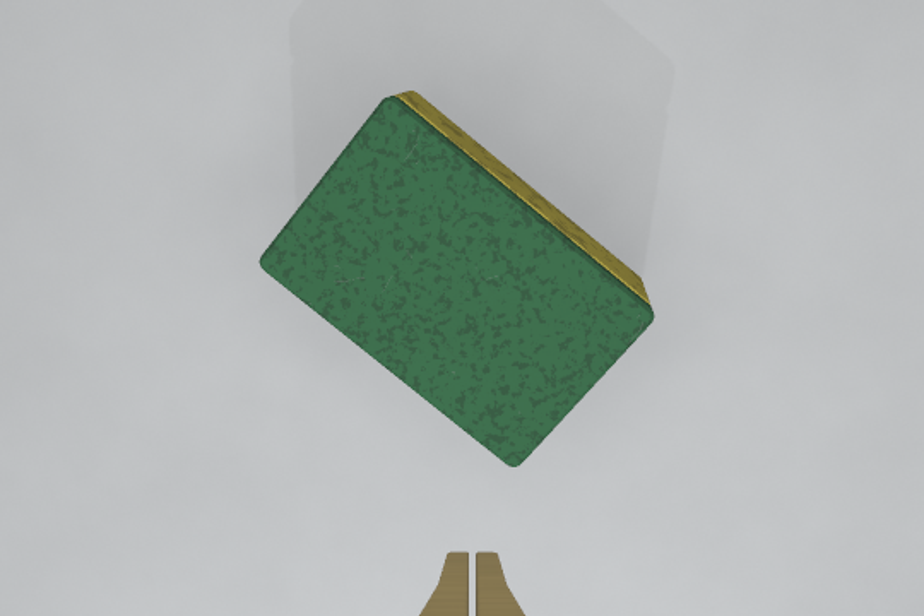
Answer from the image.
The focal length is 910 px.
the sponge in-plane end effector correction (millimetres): 3 to the left; 4 up
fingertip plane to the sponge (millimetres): 118
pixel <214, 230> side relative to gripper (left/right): left
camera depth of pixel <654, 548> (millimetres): 286
